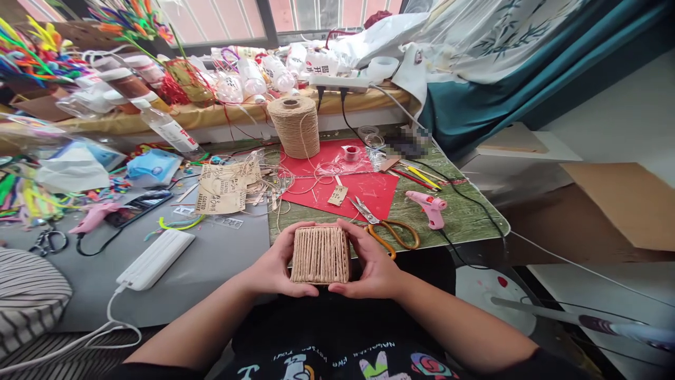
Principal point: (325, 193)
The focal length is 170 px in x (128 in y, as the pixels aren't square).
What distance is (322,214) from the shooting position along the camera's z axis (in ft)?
1.448

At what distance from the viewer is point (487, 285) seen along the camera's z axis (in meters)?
0.878

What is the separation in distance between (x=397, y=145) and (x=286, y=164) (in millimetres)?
375

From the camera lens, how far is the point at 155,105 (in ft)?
1.436

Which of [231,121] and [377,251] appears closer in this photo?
[377,251]

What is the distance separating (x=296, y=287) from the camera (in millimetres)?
209

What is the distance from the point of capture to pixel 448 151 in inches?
27.20

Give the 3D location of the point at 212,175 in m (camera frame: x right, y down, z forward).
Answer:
(-0.339, -0.073, 0.502)

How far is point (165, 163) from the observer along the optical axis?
50.8 centimetres

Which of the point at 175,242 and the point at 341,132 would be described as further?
the point at 341,132

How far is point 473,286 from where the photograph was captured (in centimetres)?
88.7

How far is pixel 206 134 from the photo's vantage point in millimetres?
632

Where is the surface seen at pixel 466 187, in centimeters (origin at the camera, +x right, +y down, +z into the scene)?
(40.5, -2.6, 47.7)

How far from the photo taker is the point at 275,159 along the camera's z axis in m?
0.559

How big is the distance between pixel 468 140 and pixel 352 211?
1.925ft

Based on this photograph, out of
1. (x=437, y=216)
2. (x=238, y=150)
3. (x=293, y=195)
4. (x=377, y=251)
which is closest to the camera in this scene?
(x=377, y=251)

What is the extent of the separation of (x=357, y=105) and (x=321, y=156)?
224 millimetres

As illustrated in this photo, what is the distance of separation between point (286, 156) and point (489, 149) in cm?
75.2

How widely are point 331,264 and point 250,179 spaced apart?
1.304 feet

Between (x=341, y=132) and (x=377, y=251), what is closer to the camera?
(x=377, y=251)

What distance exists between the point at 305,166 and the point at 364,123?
322 millimetres

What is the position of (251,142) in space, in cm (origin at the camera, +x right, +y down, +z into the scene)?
(-27.5, -25.4, 62.1)

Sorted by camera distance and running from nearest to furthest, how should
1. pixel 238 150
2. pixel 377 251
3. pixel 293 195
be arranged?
pixel 377 251
pixel 293 195
pixel 238 150
